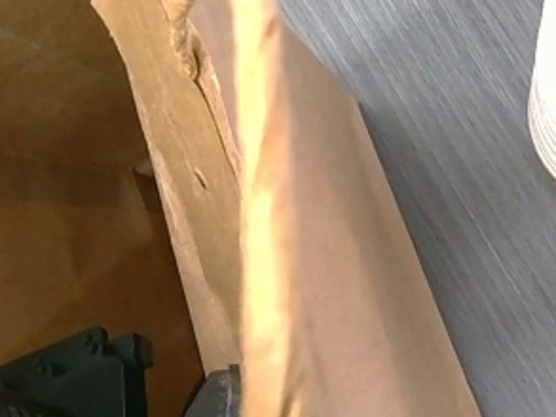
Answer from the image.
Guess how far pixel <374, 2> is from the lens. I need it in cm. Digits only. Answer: 44.4
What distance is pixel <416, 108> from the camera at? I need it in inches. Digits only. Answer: 16.9
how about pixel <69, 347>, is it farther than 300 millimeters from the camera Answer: No
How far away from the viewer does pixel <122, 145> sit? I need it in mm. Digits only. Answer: 398
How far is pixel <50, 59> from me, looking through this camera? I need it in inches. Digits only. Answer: 11.5
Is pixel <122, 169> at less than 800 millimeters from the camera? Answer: Yes
